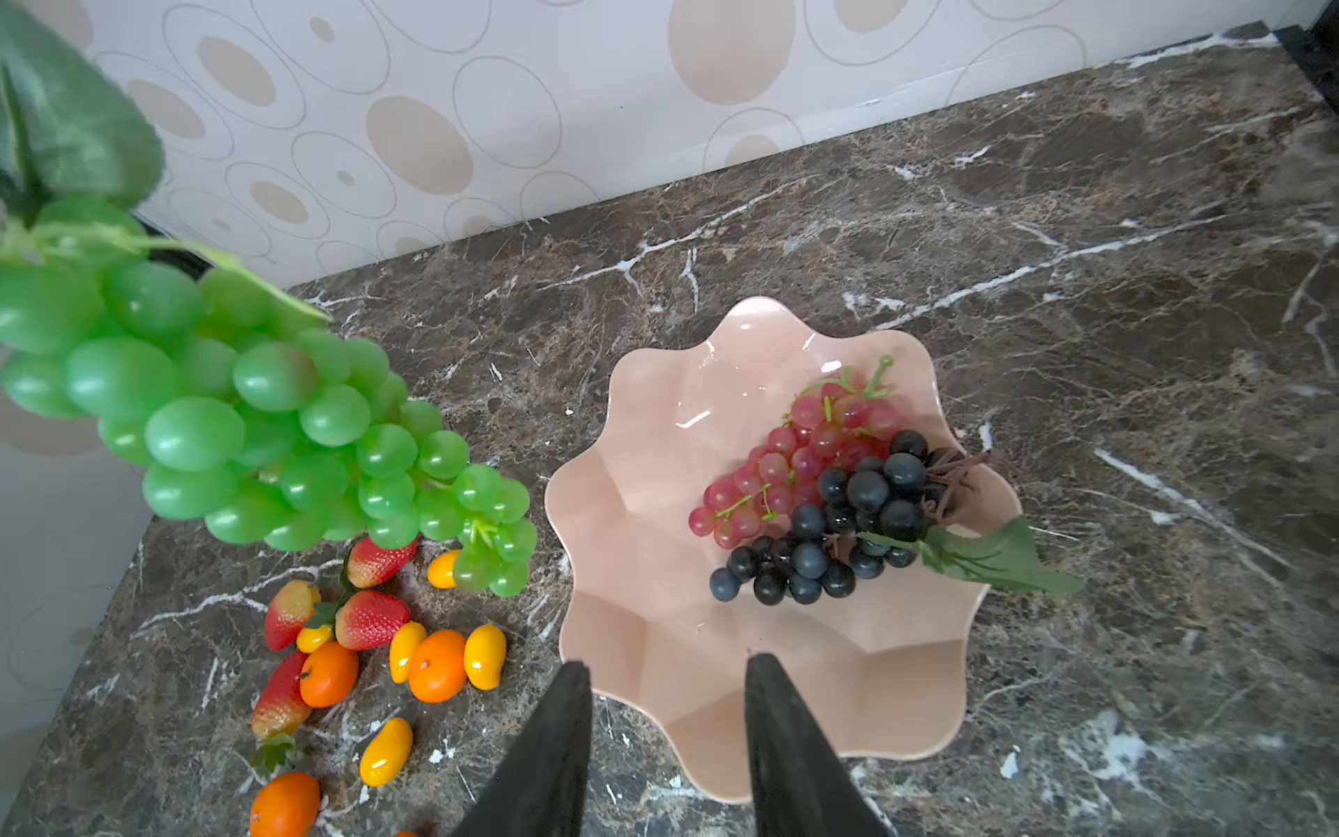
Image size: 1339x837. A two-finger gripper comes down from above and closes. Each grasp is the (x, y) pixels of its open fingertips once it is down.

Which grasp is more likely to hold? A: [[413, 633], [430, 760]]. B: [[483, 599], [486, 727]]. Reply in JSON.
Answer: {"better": "B", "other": "slips"}

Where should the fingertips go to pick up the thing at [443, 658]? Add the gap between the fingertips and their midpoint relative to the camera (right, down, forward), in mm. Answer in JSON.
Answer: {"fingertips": [[449, 605], [477, 726]], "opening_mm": 85, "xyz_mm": [-151, 170, 342]}

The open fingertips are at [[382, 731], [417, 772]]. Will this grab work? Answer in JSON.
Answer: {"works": true}

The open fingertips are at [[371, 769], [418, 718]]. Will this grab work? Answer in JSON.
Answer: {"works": true}

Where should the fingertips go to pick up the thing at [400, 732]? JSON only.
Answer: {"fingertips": [[374, 723], [426, 784]]}

